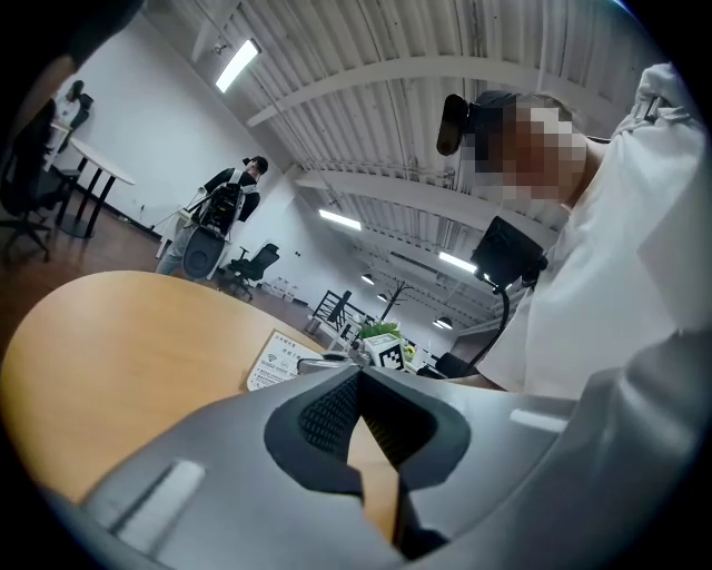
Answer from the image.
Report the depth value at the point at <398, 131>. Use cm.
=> 164.7 cm
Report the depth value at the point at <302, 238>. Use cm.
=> 473.7 cm
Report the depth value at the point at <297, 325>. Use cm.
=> 347.3 cm
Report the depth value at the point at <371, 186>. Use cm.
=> 260.4 cm
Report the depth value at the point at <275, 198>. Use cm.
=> 338.1 cm
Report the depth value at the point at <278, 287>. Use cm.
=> 473.4 cm
